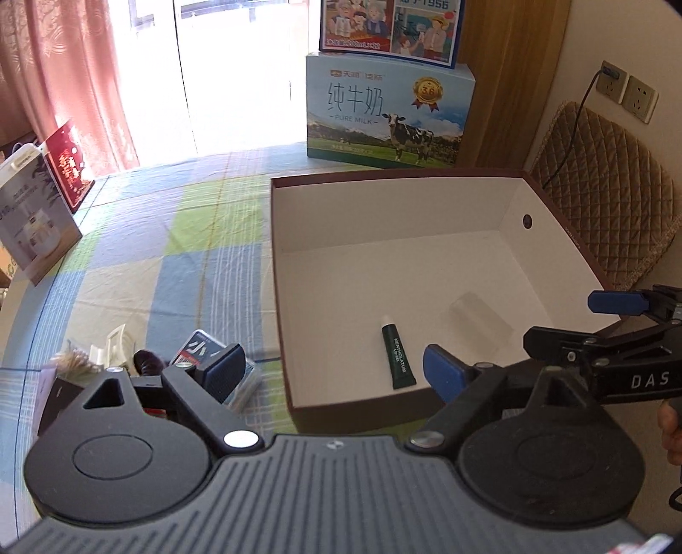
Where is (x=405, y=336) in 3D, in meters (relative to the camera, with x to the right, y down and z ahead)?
(0.079, 0.072, 0.344)

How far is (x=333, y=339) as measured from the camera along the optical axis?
1.115ft

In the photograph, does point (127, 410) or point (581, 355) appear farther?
point (581, 355)

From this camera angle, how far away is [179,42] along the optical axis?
1.089 meters

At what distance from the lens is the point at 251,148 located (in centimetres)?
60.7

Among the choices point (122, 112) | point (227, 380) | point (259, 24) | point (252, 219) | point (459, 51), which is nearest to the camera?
point (227, 380)

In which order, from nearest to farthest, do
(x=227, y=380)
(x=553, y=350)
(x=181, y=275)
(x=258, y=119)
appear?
1. (x=227, y=380)
2. (x=553, y=350)
3. (x=181, y=275)
4. (x=258, y=119)

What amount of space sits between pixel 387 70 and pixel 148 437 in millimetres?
520

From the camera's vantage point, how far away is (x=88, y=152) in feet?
3.702

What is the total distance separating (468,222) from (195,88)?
1.519 metres

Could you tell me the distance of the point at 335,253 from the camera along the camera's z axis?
419 mm

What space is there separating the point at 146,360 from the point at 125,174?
0.478 meters

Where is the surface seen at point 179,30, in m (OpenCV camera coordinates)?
(-0.737, -1.143, 1.042)

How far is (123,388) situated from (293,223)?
32.2 cm

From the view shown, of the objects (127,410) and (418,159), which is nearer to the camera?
(127,410)

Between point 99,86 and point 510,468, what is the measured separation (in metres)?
1.626

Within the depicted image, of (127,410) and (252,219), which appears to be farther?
(252,219)

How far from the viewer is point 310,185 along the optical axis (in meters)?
0.344

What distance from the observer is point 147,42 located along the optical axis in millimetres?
984

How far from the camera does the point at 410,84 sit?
428 mm

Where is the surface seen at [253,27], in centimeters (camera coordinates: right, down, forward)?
(-39.0, -117.1, 116.2)

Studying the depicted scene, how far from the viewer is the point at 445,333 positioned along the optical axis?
0.346 metres

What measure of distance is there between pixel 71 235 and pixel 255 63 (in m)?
1.328
